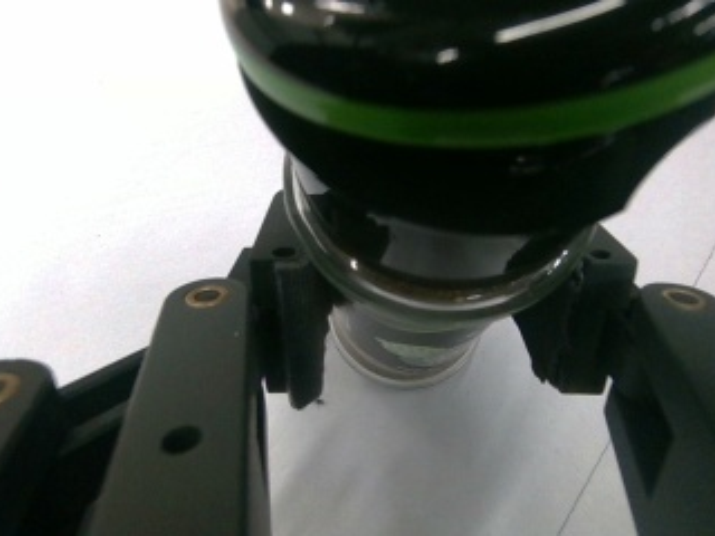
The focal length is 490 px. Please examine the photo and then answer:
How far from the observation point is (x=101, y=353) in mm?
134

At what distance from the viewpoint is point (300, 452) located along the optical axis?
124 mm

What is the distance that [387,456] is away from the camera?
0.402 ft

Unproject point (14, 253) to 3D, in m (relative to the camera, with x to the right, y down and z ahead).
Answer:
(-0.098, -0.004, 0.145)

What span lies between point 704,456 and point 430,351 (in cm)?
4.8

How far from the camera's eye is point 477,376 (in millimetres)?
129

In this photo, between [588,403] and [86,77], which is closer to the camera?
[588,403]

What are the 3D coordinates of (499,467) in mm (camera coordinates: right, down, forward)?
(36, 51, 121)

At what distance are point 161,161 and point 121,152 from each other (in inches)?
0.52

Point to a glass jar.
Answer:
[439, 291]

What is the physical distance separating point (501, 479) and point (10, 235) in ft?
0.503

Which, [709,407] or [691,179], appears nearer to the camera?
[709,407]

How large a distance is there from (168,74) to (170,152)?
31 millimetres

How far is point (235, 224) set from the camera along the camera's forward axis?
0.146 metres

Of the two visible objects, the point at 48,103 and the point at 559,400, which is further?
the point at 48,103

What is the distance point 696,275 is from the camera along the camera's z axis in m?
0.137

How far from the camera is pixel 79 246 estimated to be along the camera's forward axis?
14.5 centimetres

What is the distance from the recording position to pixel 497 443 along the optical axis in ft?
0.403
